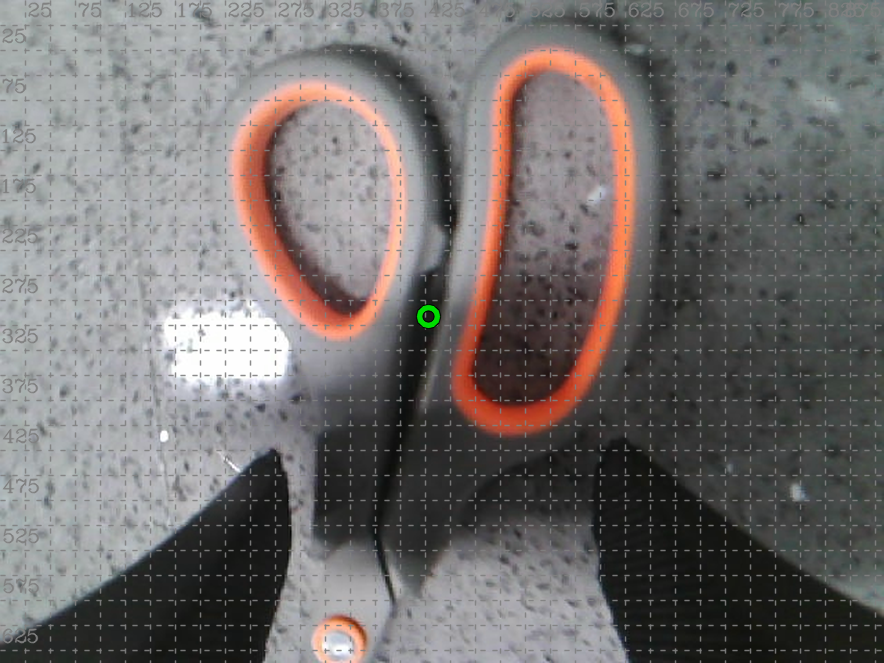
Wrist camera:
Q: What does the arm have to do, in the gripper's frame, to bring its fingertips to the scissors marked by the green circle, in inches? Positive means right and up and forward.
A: [-0.1, 1.1, 0.6]
